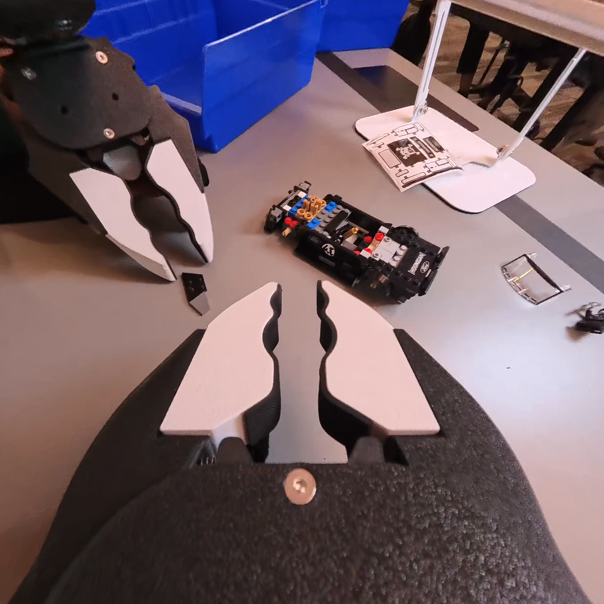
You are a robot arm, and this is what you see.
Input: If you stretched a string from the surface at (135, 167) straight to the surface at (563, 484), how long would it be? Report lengths in cm. A rough figure will do.
Output: approx 38 cm
Input: The surface at (559, 227) — depth? Report lengths in cm. A rough figure will do.
Output: 32 cm from the camera.
Input: Less than 4 cm between the lens and the surface at (348, 419)? Write 1 for yes and 0 for no.
Output: 0
Input: I want to know how far the surface at (342, 220) is from the camera. Report lengths in cm. A rough figure will do.
Output: I'd say 25 cm.
Input: Which one is more distant from the lens: the surface at (135, 167) or the surface at (438, 372)?
Output: It's the surface at (135, 167).
